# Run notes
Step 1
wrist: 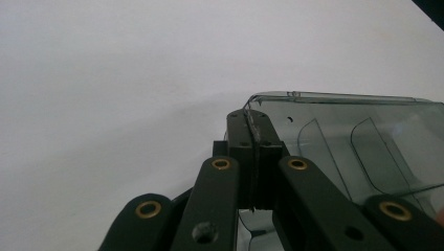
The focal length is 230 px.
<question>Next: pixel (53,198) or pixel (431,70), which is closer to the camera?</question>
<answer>pixel (53,198)</answer>
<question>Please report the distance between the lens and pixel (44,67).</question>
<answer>5.2 in</answer>
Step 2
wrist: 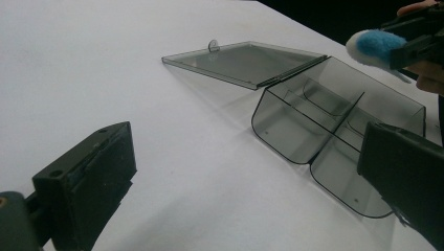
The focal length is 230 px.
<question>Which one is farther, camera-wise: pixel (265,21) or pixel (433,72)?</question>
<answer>pixel (265,21)</answer>
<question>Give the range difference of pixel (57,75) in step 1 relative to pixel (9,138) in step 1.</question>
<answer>1.0 in</answer>
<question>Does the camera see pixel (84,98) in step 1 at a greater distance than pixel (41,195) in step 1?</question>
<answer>yes</answer>
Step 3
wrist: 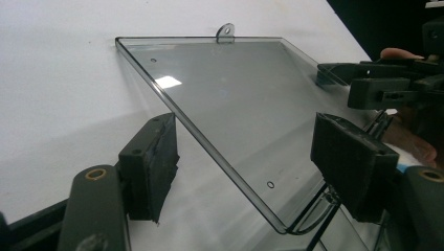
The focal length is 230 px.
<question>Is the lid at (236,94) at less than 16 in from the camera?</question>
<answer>yes</answer>
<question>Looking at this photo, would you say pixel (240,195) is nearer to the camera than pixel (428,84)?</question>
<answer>yes</answer>
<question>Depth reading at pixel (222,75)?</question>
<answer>6.4 in</answer>
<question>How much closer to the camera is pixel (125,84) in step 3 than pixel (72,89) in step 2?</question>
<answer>2.5 in</answer>
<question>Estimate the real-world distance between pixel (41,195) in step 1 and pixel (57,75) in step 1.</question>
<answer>2.8 in</answer>
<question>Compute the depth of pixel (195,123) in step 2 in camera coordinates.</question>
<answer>7.6 in</answer>
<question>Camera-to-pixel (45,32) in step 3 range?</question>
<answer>4.2 in</answer>
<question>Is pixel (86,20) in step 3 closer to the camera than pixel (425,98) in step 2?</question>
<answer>yes</answer>
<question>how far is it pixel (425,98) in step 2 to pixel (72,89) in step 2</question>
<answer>22.5 in</answer>
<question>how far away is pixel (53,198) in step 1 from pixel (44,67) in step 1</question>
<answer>3.1 in</answer>
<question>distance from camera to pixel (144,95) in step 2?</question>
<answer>7.8 in</answer>
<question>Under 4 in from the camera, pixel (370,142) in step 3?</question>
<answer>yes</answer>
